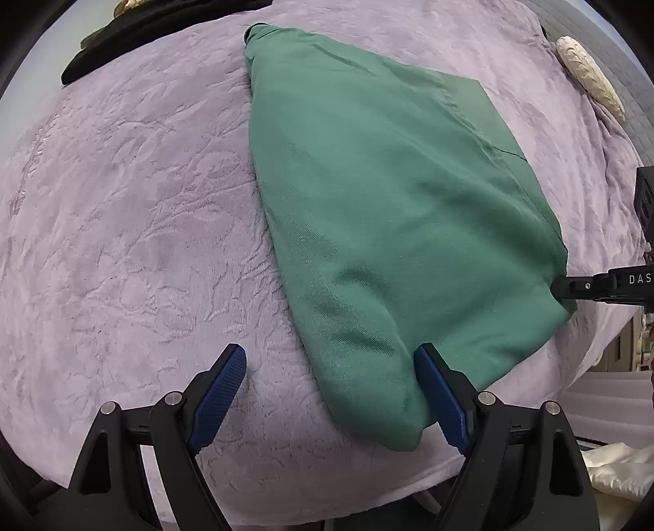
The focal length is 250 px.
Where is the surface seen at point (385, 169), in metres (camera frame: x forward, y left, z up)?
(0.126, -0.031, 0.060)

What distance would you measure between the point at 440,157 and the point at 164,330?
0.21 meters

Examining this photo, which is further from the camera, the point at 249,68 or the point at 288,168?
the point at 249,68

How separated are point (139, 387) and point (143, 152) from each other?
19.8 centimetres

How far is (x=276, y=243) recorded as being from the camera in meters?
0.12

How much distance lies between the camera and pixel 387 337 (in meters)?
0.10

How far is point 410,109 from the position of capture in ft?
0.49

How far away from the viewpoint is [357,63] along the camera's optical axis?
0.528 feet

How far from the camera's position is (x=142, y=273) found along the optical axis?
0.14 m

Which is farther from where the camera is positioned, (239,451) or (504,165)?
(504,165)

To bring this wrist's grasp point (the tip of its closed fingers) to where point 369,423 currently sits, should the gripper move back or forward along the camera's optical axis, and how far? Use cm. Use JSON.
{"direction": "back", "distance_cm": 3.4}

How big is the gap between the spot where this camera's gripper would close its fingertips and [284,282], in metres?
0.04

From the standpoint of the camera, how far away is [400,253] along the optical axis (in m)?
0.12

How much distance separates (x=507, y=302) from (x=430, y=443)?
109 millimetres

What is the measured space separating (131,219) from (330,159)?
0.16m

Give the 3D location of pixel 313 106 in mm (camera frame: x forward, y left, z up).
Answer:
(128, 9, 105)

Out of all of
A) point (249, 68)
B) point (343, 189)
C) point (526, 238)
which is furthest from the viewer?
point (249, 68)

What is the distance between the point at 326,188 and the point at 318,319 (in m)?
0.06

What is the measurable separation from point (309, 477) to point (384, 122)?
23.3cm

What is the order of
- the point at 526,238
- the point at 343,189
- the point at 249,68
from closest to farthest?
the point at 343,189 < the point at 526,238 < the point at 249,68

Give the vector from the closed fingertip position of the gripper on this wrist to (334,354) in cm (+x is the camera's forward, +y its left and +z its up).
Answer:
(-2.6, -0.3, 0.2)

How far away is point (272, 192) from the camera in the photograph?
0.400 ft

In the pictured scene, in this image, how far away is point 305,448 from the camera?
0.13 meters

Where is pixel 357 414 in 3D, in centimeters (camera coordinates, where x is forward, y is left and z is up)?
(9.8, -1.3, -6.0)

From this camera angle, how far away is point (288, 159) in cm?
11.9

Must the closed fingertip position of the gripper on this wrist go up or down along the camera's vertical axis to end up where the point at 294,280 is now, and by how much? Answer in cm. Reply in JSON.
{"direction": "up", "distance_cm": 3.3}

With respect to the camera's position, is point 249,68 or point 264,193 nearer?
point 264,193
